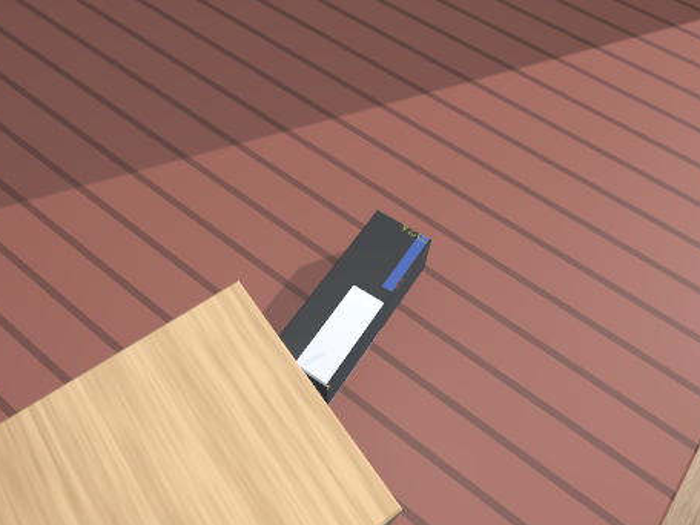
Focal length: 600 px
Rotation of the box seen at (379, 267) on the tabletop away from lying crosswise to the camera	56 deg
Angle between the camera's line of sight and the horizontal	61 deg
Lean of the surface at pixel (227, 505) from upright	90 deg
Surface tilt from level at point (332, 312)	0 deg
